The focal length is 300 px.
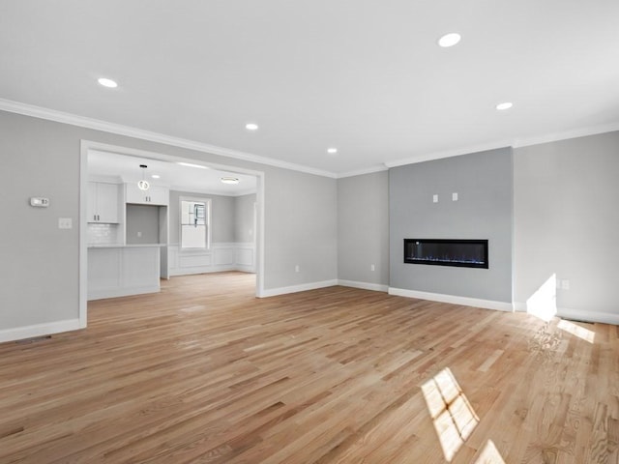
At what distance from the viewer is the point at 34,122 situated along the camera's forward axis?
344cm

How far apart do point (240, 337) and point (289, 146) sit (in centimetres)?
302

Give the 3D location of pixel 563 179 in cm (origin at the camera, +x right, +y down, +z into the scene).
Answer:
(357, -74, 425)

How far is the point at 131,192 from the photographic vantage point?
7.91 meters

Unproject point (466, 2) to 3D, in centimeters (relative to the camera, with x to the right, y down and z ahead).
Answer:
(96, -140, 185)

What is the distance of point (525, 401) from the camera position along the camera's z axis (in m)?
2.07

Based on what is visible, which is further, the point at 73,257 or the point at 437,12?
the point at 73,257

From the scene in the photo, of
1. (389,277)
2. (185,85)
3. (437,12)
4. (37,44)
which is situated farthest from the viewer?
(389,277)

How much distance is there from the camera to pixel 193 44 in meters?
2.27

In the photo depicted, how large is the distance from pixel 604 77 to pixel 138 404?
466cm

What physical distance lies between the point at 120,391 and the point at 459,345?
308cm

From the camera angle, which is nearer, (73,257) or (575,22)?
(575,22)

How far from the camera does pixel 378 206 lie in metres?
6.31

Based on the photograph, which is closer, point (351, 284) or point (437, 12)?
point (437, 12)

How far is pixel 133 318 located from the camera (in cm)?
422

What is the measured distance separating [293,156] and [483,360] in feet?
13.7

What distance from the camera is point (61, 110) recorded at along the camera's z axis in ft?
11.4

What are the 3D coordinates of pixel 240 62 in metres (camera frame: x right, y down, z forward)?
(-0.57, -1.40, 2.49)

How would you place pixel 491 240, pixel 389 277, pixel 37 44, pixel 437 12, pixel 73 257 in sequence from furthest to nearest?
1. pixel 389 277
2. pixel 491 240
3. pixel 73 257
4. pixel 37 44
5. pixel 437 12

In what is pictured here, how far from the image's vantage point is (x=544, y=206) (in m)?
4.38

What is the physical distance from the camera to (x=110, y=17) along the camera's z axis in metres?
1.98

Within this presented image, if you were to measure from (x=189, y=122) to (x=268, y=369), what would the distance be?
3.08 m

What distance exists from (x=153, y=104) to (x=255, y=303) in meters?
3.30
